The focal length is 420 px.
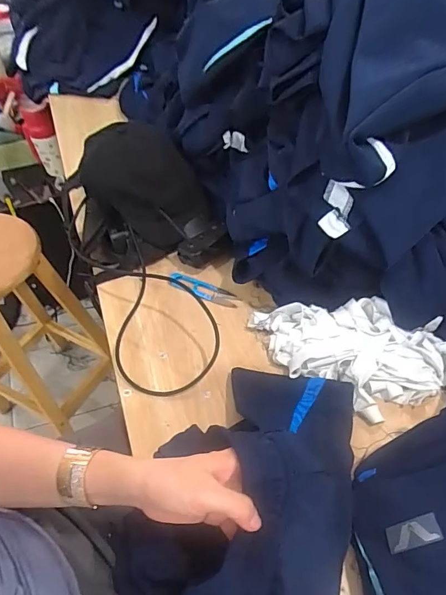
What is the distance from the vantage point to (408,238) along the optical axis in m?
0.48

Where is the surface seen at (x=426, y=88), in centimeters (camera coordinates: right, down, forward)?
(20.4, -19.3, 45.6)

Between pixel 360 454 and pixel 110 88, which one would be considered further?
pixel 110 88

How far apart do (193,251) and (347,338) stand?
0.27 metres

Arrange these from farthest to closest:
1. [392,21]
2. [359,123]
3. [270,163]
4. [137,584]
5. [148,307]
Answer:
[148,307] > [270,163] > [392,21] > [359,123] > [137,584]

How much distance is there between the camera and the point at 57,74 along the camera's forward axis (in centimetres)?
107.3

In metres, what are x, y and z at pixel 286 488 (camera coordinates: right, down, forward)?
(0.050, 0.150, 0.294)

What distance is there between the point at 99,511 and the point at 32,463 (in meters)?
0.15

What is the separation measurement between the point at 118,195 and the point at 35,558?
1.680 feet

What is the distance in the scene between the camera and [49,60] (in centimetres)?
107.3

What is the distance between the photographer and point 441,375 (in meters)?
0.52

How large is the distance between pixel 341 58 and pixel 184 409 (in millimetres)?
438

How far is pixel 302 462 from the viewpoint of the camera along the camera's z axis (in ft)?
0.99

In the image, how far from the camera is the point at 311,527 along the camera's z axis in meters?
0.28

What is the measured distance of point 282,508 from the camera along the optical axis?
0.29 meters

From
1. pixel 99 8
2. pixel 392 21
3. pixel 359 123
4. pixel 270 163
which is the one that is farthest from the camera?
pixel 99 8

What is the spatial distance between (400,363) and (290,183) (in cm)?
26.2

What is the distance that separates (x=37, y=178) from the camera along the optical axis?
1571 millimetres

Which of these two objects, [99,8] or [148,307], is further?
[99,8]

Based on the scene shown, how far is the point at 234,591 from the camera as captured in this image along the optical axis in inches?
10.97

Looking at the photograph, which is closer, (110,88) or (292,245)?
(292,245)

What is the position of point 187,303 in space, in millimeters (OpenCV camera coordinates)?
(-51, 22, 657)

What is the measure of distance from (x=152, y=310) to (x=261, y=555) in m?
0.43
